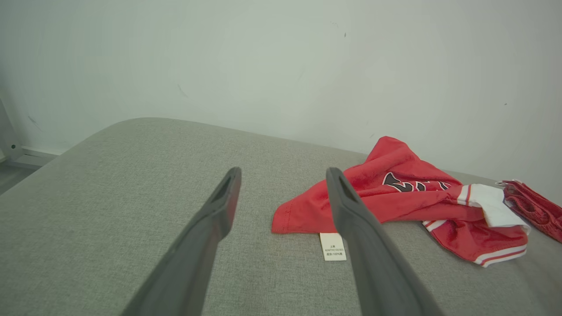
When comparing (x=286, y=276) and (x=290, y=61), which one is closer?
(x=286, y=276)

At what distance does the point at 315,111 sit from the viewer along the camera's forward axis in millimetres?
607

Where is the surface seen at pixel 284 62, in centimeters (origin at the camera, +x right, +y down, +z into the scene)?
(1.2, -22.8, 54.4)

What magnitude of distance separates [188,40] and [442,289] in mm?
653

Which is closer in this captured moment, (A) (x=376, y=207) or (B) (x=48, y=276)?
(B) (x=48, y=276)

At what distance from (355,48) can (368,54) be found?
0.039 metres

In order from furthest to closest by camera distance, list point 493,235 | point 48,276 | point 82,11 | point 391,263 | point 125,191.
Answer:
1. point 82,11
2. point 493,235
3. point 125,191
4. point 48,276
5. point 391,263

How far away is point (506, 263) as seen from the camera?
268mm

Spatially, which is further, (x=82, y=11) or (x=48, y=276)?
(x=82, y=11)

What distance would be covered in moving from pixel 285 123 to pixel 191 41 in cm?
31.7

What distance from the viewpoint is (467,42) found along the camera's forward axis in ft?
1.722

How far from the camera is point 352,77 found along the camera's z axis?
564 mm

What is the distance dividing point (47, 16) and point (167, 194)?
62.4cm

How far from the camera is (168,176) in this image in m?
0.280

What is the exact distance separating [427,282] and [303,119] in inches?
18.46

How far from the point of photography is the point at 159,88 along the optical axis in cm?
57.0

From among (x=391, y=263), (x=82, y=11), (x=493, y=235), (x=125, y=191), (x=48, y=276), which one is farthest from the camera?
(x=82, y=11)

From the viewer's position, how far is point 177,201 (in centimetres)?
24.8

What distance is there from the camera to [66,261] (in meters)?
0.175

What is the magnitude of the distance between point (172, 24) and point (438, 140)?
0.818 metres

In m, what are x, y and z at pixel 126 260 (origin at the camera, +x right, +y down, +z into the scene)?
(-0.136, 0.097, 0.186)

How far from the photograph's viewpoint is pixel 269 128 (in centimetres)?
62.9

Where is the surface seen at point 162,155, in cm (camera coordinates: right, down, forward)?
(-17.5, 0.6, 31.9)
